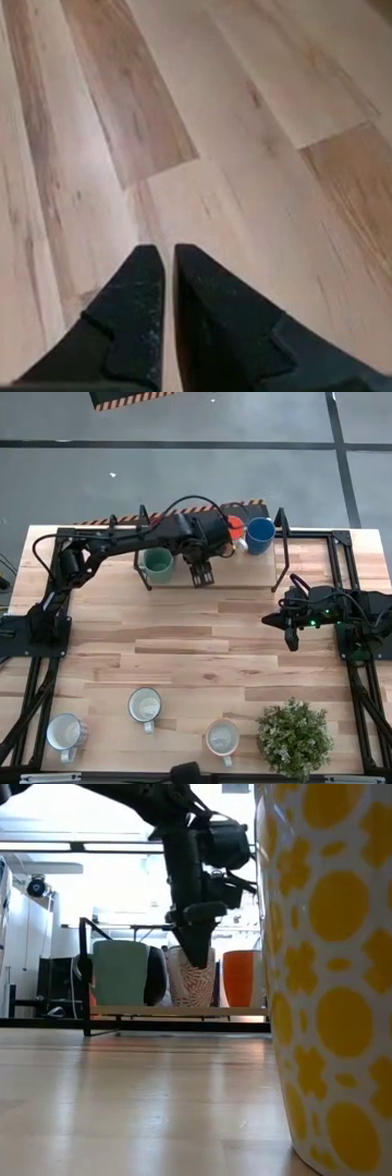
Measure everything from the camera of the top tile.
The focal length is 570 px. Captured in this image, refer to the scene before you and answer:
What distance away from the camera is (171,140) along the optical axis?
1.000ft

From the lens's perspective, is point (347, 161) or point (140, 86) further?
point (140, 86)

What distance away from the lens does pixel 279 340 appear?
71 mm

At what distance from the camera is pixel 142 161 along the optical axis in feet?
0.99

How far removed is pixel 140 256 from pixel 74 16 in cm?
33.2

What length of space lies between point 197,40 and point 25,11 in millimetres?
147

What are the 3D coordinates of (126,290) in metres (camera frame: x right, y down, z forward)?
(-0.010, 0.014, 0.083)

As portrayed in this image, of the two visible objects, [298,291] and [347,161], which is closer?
[298,291]

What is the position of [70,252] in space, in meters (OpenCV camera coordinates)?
(-0.063, 0.028, 0.277)

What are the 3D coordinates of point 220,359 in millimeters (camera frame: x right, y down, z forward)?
(3, 20, 72)

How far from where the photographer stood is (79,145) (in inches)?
12.46

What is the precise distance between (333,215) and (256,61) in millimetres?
109

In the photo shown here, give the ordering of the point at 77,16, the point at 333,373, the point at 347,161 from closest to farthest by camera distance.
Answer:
the point at 333,373, the point at 347,161, the point at 77,16

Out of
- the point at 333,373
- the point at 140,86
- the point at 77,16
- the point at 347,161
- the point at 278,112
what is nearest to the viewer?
the point at 333,373

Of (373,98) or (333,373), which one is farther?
(373,98)

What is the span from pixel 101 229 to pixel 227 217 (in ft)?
0.20

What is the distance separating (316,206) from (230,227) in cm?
3.9

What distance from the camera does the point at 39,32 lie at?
386mm

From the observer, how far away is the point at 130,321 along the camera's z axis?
72mm

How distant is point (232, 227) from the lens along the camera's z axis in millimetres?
268

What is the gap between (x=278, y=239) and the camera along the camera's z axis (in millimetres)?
260

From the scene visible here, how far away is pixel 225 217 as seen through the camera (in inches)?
10.69
